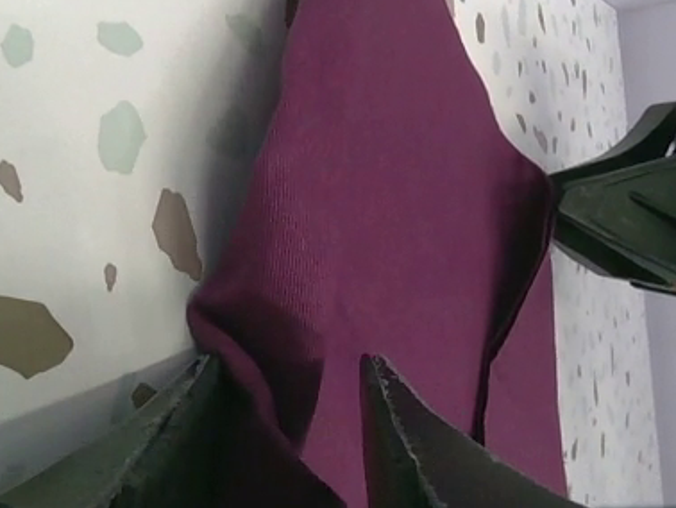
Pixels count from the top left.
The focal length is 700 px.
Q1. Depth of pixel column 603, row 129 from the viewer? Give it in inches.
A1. Roughly 23.5 inches.

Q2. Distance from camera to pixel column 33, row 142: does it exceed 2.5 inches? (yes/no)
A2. Yes.

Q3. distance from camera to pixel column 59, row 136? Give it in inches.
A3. Roughly 4.8 inches.

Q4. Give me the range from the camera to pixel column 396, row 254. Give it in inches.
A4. Roughly 8.9 inches.

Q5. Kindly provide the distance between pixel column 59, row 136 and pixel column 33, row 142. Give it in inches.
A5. Roughly 0.2 inches.

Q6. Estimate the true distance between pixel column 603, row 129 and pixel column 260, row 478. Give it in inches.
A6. Roughly 21.0 inches.

